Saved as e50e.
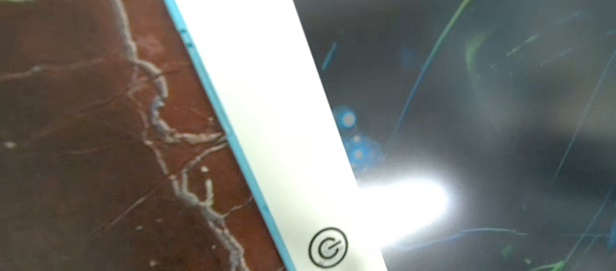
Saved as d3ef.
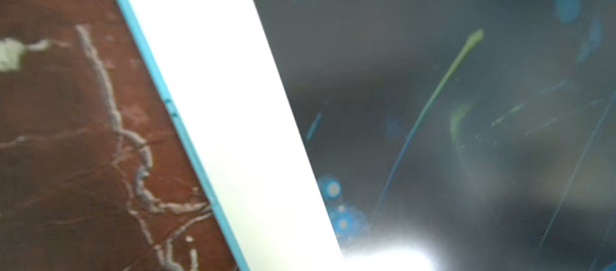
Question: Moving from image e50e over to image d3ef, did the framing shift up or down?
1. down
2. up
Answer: 2

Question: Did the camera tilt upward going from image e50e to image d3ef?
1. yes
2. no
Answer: 1

